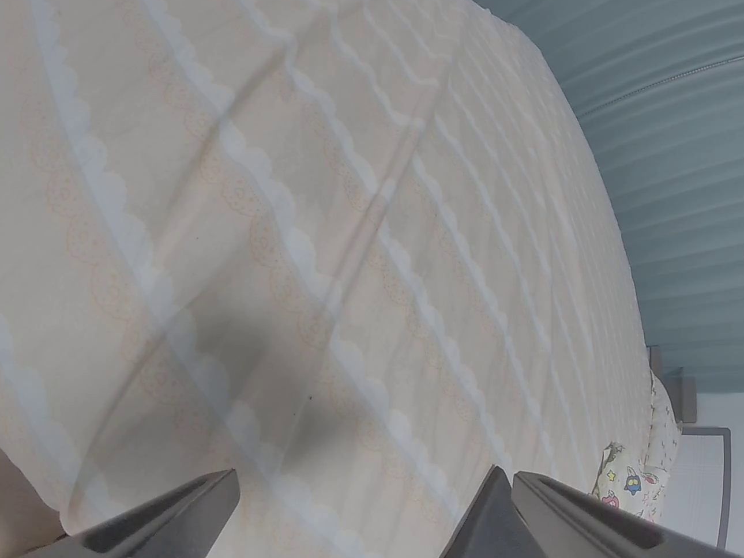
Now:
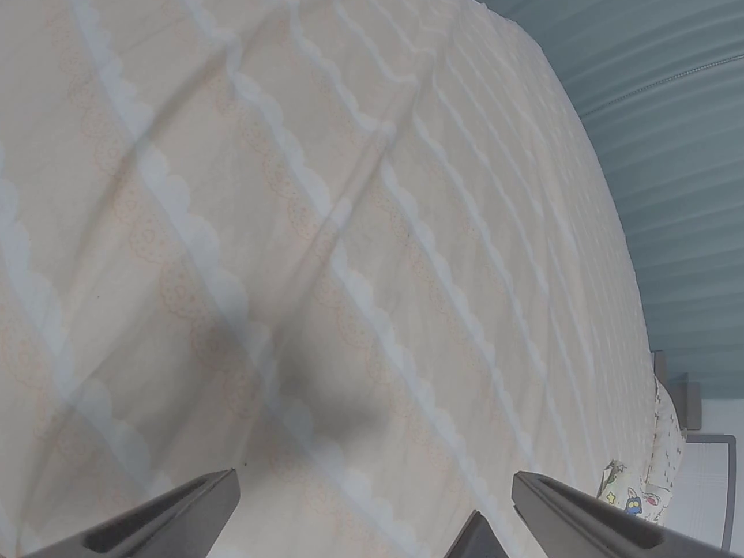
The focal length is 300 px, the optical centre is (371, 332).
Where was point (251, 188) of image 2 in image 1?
[315, 165]
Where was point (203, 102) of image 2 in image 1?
[271, 90]
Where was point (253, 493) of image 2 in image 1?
[315, 426]
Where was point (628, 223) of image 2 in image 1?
[623, 221]
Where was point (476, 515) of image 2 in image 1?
[495, 469]
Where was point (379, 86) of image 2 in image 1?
[407, 88]
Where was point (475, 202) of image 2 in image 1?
[487, 191]
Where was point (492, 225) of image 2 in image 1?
[502, 212]
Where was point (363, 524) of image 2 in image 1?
[403, 463]
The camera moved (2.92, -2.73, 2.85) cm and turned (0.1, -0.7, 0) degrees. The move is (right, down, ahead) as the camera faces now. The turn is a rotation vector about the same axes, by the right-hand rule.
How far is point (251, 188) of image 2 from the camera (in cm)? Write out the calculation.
Same point in image 1: (315, 165)
Lens distortion: too large to triangulate
Depth by eye ≈ 13.8 cm
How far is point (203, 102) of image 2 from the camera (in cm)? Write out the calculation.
Same point in image 1: (271, 90)
Lens distortion: too large to triangulate
Depth by eye ≈ 12.2 cm
